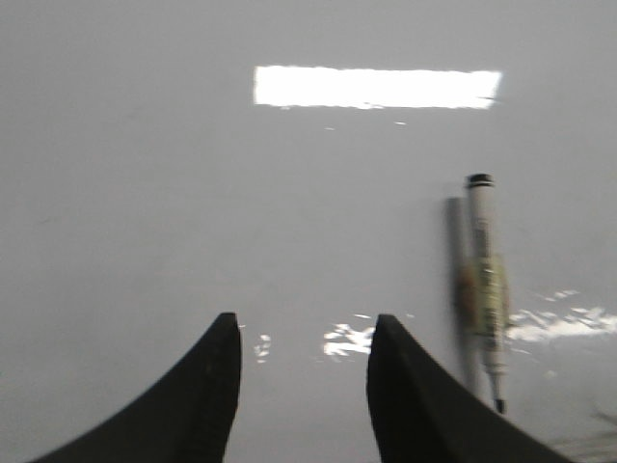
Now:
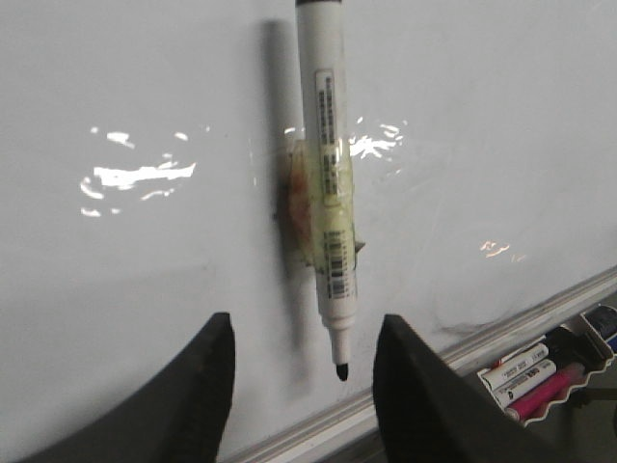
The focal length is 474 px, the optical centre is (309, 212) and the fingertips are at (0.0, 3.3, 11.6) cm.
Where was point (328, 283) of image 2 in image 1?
[485, 341]
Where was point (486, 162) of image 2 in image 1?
out of view
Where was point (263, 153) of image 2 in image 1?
[446, 266]
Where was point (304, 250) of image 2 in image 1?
[474, 326]
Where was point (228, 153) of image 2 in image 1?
[424, 264]
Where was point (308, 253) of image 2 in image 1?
[475, 326]
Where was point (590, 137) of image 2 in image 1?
out of view
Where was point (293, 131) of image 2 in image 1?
[466, 255]
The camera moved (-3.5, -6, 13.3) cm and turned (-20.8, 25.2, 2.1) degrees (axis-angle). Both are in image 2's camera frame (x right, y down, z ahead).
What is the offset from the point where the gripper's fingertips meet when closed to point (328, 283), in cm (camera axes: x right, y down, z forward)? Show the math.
Same point in image 1: (485, 341)
Lens distortion: small
With the camera's turn undone = (485, 341) rotated by (20.8, -25.2, -2.1) degrees = (266, 159)
Shift in y = 159 - 283 = -124 px
Pixels from centre = 159 - 212 = -53 px
Depth = (focal length · move down - pixels from centre · move ahead) / shift = (474 · (-6) - (-53) · 13.3) / (-124) = (-2844 - (-704.9)) / (-124) = -2139.1 / (-124) = 17.3 cm
Right of the camera = (x - centre x) · depth / focal length = (328 - 309) · 17.3 / 474 = 0.7 cm
Down from the camera = (y - centre y) · depth / focal length = (283 - 212) · 17.3 / 474 = 2.6 cm
From the fingertips = (right, down, depth) - fingertips = (0.7, 2.6, 17.3) - (0.0, 3.3, 11.6) = (0.7, -0.7, 5.7) cm
Between the fingers? no
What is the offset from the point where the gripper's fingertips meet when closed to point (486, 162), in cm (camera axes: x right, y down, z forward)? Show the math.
Same point in image 1: out of view, so can't triangulate
Depth by eye ≈ 25.3 cm
Right of the camera = (x - centre x) · depth / focal length = (486 - 309) · 25.3 / 474 = 9.4 cm
Down from the camera = (y - centre y) · depth / focal length = (162 - 212) · 25.3 / 474 = -2.7 cm
From the fingertips = (right, down, depth) - fingertips = (9.4, -2.7, 25.3) - (0.0, 3.3, 11.6) = (9.4, -6.0, 13.7) cm
Between the fingers? no
